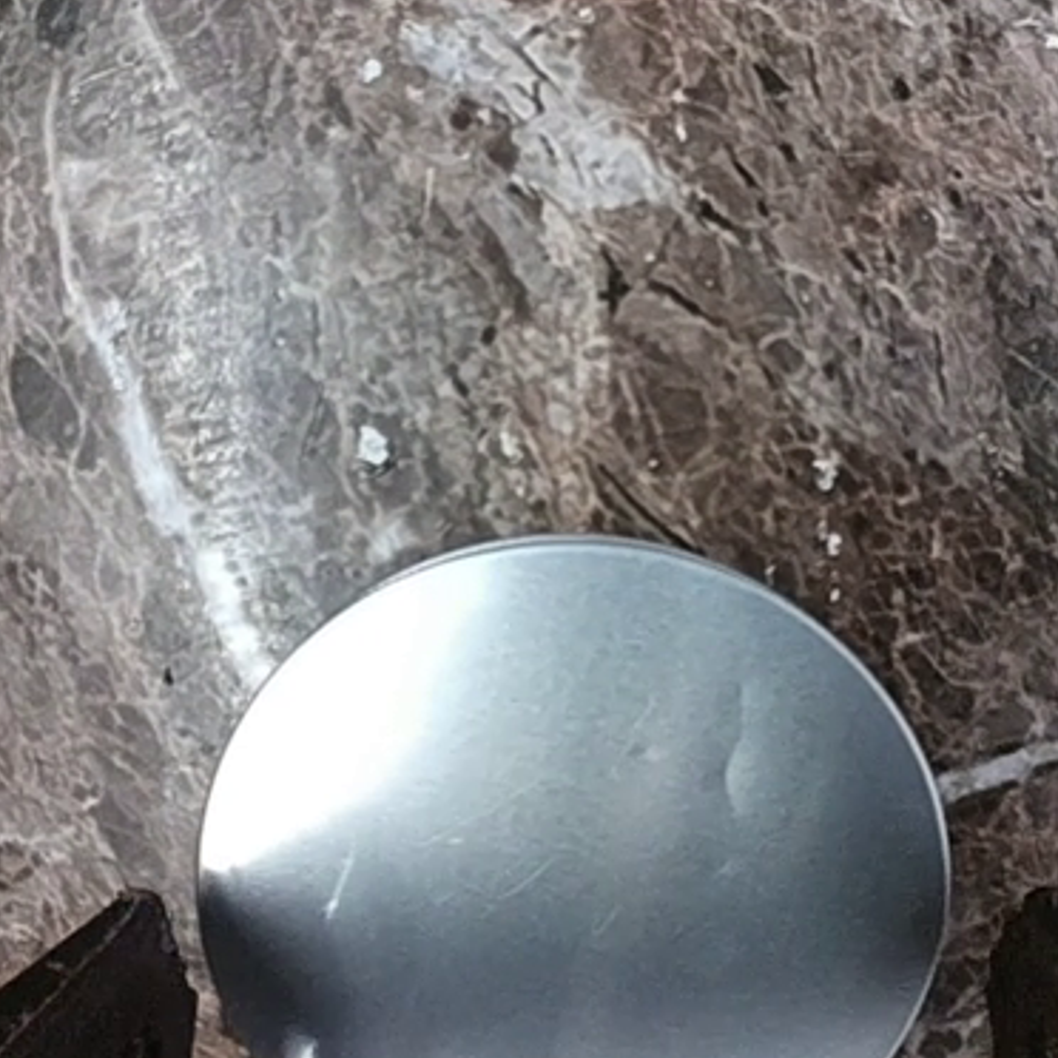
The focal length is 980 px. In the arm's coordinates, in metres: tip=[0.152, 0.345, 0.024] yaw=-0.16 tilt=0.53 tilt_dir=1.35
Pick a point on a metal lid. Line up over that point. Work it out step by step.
Metal lid: pixel (573, 860)
Going straight down, the gripper lands at: (589, 941)
Error right in the image ≈ -0.002 m
Error up in the image ≈ 0.010 m
Image right, in the arm's axes = (cos(yaw), sin(yaw)) = (cos(-0.16), sin(-0.16)) = (0.987, -0.159)
Image up, in the arm's axes = (-sin(yaw), cos(yaw)) = (0.159, 0.987)
Move = error right · image right + error up · image up = -0.002 · (0.987, -0.159) + 0.010 · (0.159, 0.987) = (0.000, 0.010) m
New position = tip + move = (0.152, 0.345) + (0.000, 0.010) = (0.152, 0.355) m
Length of the move = √(0.000² + 0.010²) = 0.010 m
Lined up before moving (within 0.02 m)? 0.010 < 0.02, so yes
